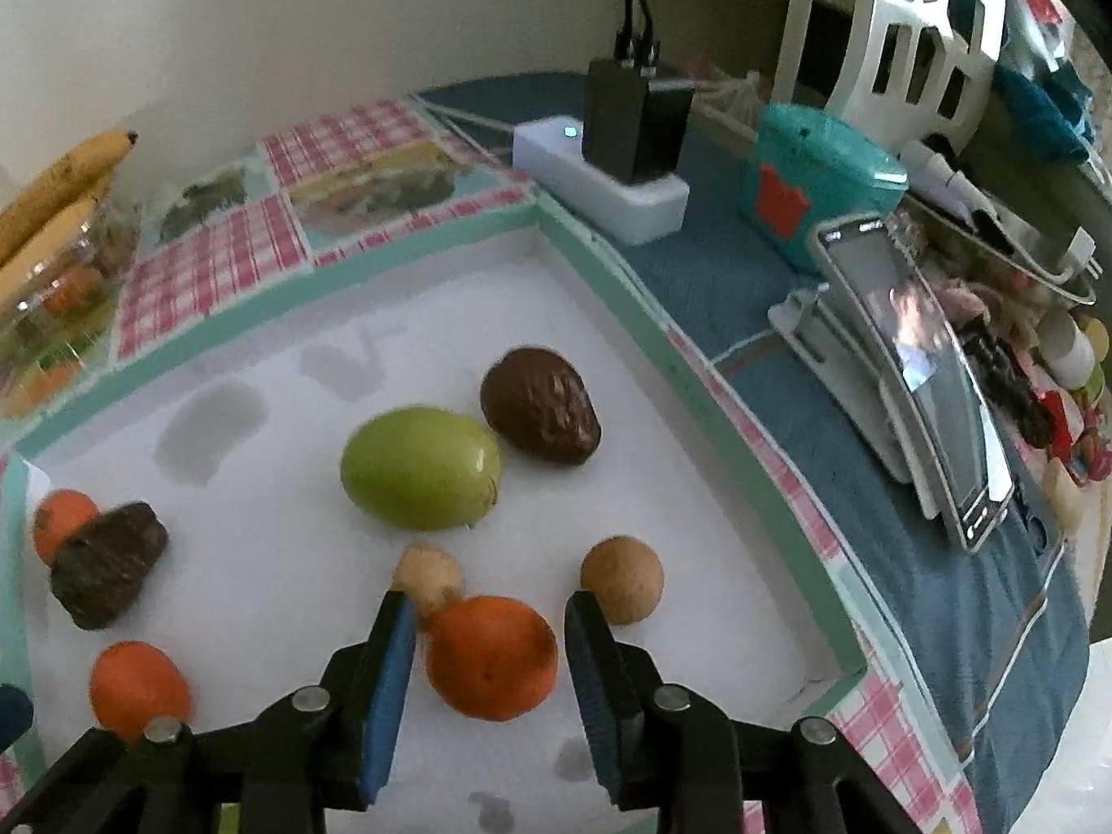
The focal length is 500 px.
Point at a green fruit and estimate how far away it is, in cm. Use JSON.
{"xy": [417, 467], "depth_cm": 14.1}
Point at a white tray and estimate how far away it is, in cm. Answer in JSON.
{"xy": [273, 574], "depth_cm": 16.2}
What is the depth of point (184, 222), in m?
0.289
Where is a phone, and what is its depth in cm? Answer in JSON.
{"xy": [896, 291], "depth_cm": 15.8}
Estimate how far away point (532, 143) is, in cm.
25.0
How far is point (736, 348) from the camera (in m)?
0.202
